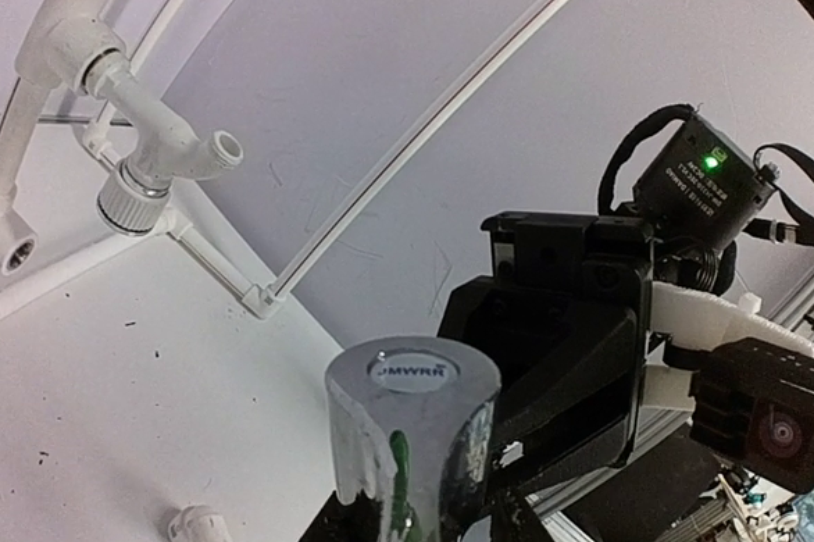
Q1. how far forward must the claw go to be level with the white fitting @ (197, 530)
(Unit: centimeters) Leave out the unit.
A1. 11.8

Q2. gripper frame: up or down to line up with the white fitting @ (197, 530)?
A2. down

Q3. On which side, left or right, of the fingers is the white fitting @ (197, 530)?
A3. left

